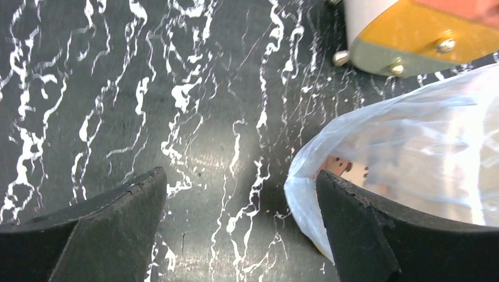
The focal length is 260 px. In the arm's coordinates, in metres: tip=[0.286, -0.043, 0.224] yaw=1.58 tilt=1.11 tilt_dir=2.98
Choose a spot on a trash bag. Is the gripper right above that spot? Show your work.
Trash bag: at (411, 147)
Going straight down, the gripper lands at: (193, 186)
Error right in the picture: about 0.150 m
Error up in the picture: about 0.026 m
Picture right, in the arm's axes = (cos(yaw), sin(yaw)) = (cos(1.58), sin(1.58)) = (-0.009, 1.000)
Picture up, in the arm's axes = (-sin(yaw), cos(yaw)) = (-1.000, -0.009)
Move = error right * picture right + error up * picture up = 0.150 * (-0.009, 1.000) + 0.026 * (-1.000, -0.009) = (-0.027, 0.150) m
New position = tip + move = (0.286, -0.043) + (-0.027, 0.150) = (0.259, 0.107) m
Length of the move = sqrt((-0.027)^2 + 0.150^2) = 0.152 m
Lined up (within 0.02 m)? 0.152 >= 0.02, so no
